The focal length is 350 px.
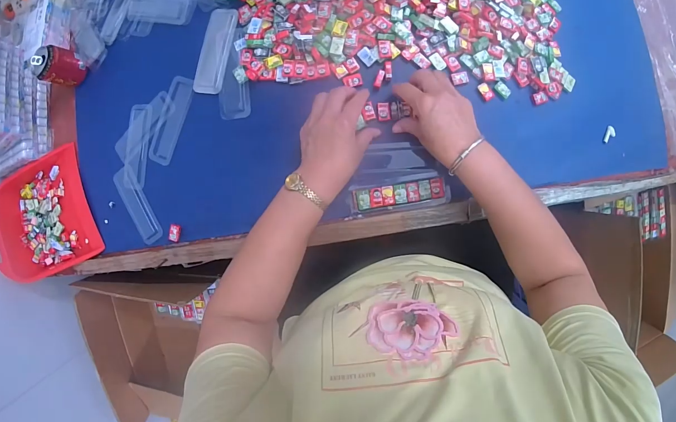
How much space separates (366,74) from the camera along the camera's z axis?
1.491 ft

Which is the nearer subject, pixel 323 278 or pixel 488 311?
pixel 488 311

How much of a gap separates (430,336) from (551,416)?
12.0cm

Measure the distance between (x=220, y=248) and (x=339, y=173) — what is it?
0.700ft

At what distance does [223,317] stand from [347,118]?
26.9 cm

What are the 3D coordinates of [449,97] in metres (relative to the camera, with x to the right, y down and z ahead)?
(0.133, -0.136, 0.381)

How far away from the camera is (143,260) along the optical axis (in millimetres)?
507

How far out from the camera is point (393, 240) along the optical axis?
0.548 m

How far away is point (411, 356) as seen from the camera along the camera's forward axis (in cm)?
24.5

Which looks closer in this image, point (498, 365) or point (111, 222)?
point (498, 365)

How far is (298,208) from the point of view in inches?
15.75

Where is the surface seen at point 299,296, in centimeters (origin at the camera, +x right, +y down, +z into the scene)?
(-4.8, 10.8, 42.1)

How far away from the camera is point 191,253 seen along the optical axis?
1.611 feet

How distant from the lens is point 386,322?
280 millimetres

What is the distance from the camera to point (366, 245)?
0.547m

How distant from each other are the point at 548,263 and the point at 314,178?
0.975ft

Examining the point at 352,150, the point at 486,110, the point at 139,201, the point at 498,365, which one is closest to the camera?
the point at 498,365

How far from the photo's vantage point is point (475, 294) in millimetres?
294

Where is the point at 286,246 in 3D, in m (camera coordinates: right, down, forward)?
(-0.060, 0.041, 0.393)

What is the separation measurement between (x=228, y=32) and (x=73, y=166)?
0.386 metres

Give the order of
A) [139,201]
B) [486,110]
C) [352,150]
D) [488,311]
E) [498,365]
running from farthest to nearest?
[139,201] → [486,110] → [352,150] → [488,311] → [498,365]

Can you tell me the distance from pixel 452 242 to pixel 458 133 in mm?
214

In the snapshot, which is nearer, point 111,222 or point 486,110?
point 486,110
